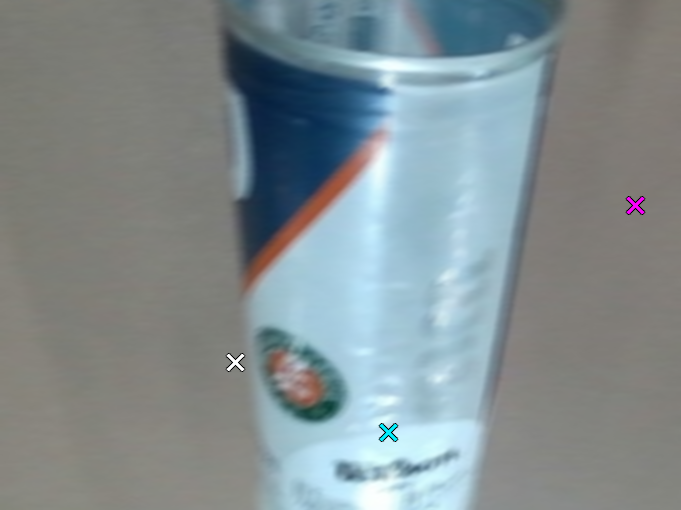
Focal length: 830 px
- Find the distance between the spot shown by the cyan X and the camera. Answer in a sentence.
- In camera coordinates, the spot shown by the cyan X has a depth of 21.7 centimetres.
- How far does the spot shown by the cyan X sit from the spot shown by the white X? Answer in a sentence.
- The vector from the spot shown by the white X to the spot shown by the cyan X has a length of 10.3 centimetres.
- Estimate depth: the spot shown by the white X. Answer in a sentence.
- Looking through the camera, the spot shown by the white X is about 30.6 centimetres away.
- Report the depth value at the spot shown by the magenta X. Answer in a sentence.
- The range from the camera to the spot shown by the magenta X is 25.5 centimetres.
